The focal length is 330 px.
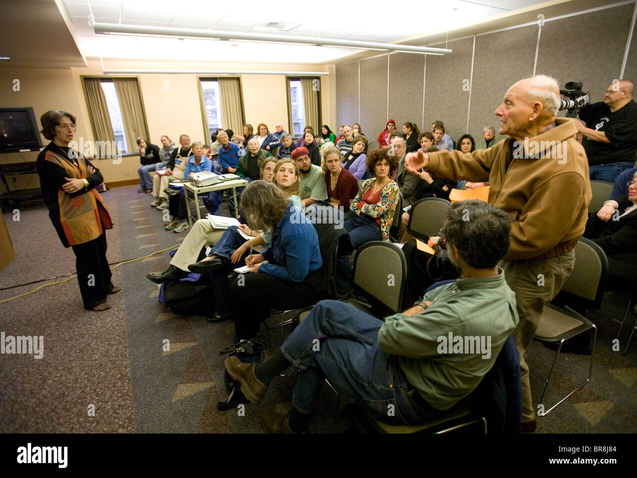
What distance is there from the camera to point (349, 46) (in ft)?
12.9

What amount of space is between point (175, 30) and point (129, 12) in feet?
7.52

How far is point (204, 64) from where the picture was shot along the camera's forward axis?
8829mm

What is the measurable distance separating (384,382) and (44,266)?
436 cm

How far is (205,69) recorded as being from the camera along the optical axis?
8.85 metres

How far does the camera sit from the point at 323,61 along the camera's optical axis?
9.82m

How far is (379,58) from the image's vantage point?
330 inches

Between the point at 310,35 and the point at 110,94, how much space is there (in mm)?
5547

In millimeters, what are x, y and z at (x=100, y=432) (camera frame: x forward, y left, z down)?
(1772, 1174, 1039)

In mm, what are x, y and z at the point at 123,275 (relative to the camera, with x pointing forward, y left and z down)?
(3587, 2126, 395)

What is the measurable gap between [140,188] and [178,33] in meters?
5.96

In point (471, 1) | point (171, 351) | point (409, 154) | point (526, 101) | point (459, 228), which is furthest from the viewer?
point (471, 1)

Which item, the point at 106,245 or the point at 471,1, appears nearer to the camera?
the point at 106,245

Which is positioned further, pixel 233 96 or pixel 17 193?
pixel 233 96

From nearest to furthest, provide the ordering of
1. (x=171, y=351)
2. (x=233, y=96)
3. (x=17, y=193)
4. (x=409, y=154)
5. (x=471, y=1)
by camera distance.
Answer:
(x=409, y=154), (x=171, y=351), (x=471, y=1), (x=17, y=193), (x=233, y=96)

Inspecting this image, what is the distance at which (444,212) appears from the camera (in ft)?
8.57

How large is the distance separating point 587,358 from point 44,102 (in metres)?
10.2

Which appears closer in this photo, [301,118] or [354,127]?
[354,127]

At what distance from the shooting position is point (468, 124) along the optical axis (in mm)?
6664

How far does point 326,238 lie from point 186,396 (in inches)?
50.3

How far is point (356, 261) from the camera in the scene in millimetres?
2060

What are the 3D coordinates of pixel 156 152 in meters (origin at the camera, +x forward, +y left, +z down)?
(7.86, 3.87, -2.05)

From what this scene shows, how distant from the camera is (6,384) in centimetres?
214
